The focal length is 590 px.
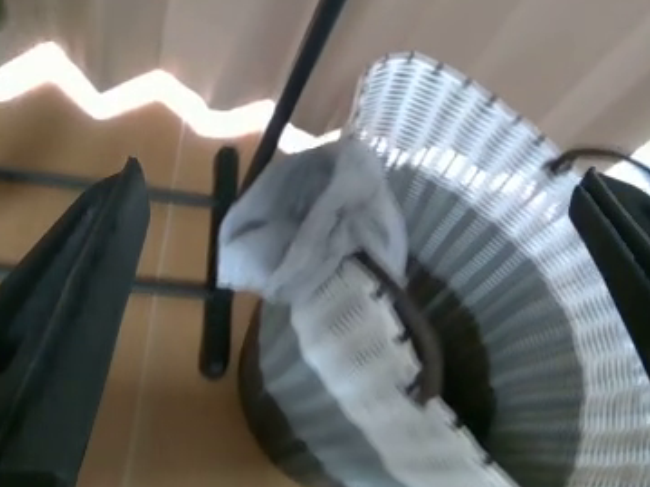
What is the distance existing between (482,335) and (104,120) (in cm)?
64.8

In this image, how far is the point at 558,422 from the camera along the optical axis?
0.708 m

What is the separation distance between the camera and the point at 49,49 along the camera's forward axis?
84.6 cm

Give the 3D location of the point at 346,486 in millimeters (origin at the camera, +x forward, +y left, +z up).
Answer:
(704, -26, -288)

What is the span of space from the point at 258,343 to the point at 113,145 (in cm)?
38.7

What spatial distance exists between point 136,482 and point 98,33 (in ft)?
2.025

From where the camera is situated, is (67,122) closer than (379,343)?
No

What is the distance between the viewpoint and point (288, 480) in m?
0.828

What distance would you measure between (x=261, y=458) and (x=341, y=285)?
1.455ft

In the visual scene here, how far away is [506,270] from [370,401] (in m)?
0.299

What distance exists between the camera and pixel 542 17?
0.860 m

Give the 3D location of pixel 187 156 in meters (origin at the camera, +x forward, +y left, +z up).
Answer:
(0.916, 0.218, 0.138)

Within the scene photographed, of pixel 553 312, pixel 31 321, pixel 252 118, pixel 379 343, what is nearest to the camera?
pixel 31 321

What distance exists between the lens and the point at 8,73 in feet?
2.800

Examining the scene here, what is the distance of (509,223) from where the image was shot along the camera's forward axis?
2.286 ft

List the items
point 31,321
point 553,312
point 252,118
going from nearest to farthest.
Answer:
point 31,321, point 553,312, point 252,118

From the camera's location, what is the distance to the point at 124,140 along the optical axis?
885 mm

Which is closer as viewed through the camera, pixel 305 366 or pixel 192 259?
pixel 305 366

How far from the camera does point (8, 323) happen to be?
10.0 centimetres

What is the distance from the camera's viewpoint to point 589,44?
908 millimetres

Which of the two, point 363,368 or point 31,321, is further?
point 363,368

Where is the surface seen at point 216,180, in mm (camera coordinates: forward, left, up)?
(917, 172, 100)

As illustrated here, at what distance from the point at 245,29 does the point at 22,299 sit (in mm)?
792
